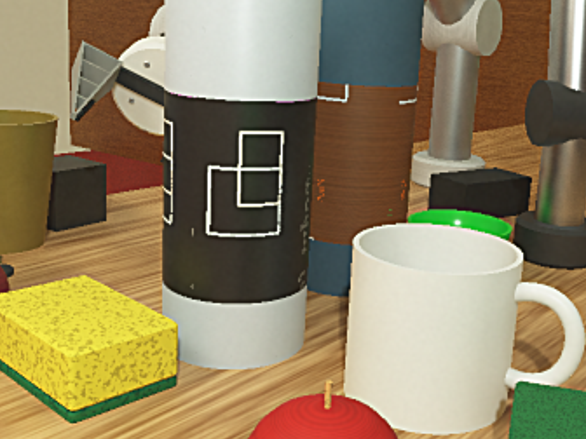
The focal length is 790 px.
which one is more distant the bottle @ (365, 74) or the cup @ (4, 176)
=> cup
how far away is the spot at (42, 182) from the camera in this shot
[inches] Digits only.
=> 25.4
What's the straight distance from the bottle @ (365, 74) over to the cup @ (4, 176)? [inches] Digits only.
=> 11.4
